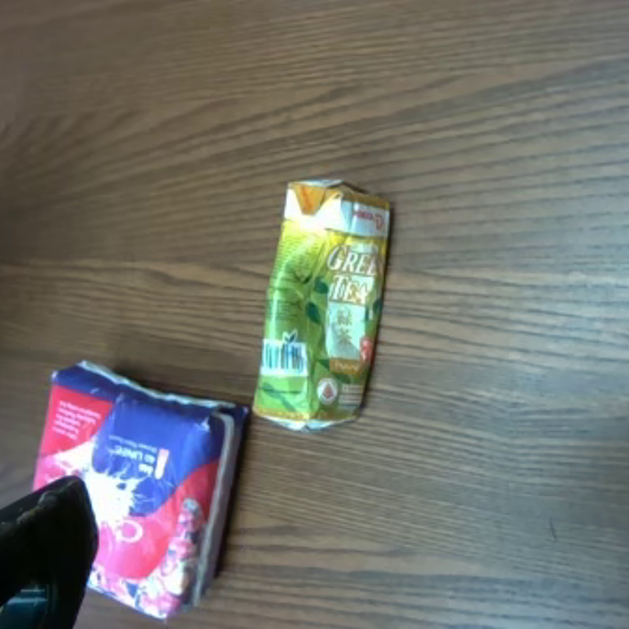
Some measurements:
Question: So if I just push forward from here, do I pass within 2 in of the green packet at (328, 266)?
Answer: No.

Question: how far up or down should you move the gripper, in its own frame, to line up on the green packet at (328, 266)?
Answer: Down 2.2 in.

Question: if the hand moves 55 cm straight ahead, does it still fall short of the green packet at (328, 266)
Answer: No.

